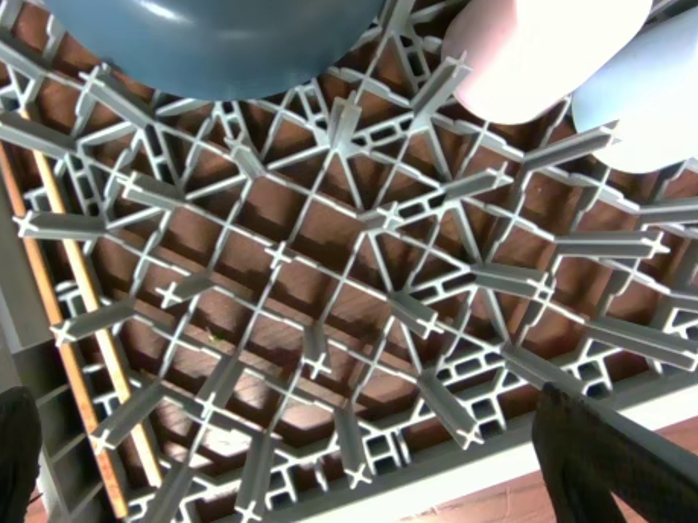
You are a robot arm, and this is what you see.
Relative to the gripper, how far over to the left or right is the dark blue bowl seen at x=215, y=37? In m, please. Tell me briefly. -> Looks like 0.035 m to the left.
Tell me whether the jaws would still fall short of the dark blue bowl once pushed 0.08 m along their axis. -> Yes.
Point the gripper at the dark blue bowl: going by the camera picture, up or down? Tell me briefly. -> Head up to aim at the dark blue bowl.
